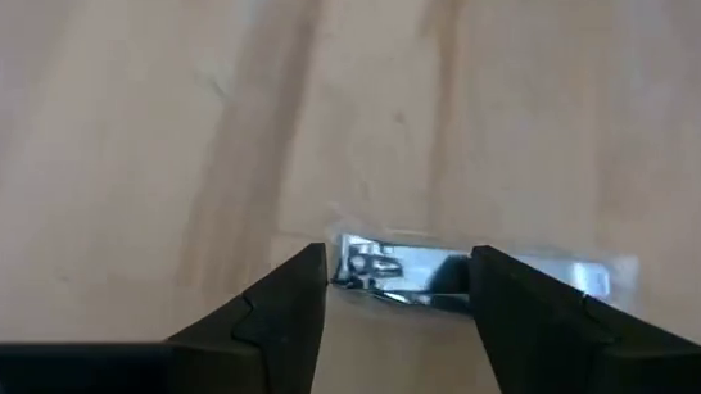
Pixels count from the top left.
Which is closer: the spot at pixel x=606, y=30, the spot at pixel x=550, y=285? -> The spot at pixel x=550, y=285.
Find the distance between the spot at pixel x=199, y=82 and the spot at pixel x=547, y=30. (in centimeters) -> 11.7 cm.
What's the distance from my viewpoint to the spot at pixel x=216, y=205 in centimeters? -> 12.7 cm.
Give me the depth of the spot at pixel x=547, y=30. (in centimeters) -> 13.4 cm.
What's the straight distance from the spot at pixel x=216, y=205 over to the spot at pixel x=104, y=152 in centimeters? -> 4.3 cm.
what is distance of the spot at pixel x=104, y=152 to the camera
(in centimeters) -> 13.4 cm.
Not the pixel distance, the real one: how far is the spot at pixel x=550, y=285 from the spot at pixel x=105, y=131 in centimeters? -> 13.7 cm.
Find the distance between the spot at pixel x=199, y=82 and the camera. (in centimeters) -> 13.8 cm.
